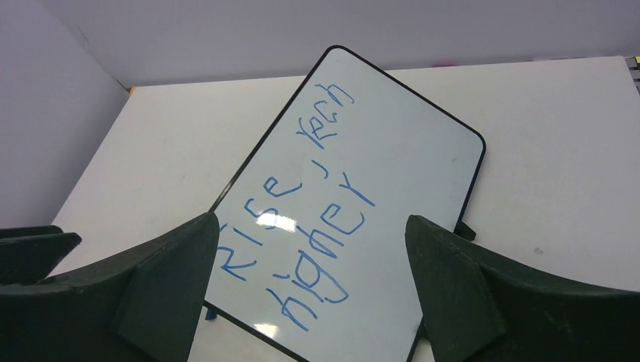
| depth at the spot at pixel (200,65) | 809 mm |
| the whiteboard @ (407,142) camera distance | 488 mm |
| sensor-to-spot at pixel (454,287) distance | 96 mm |
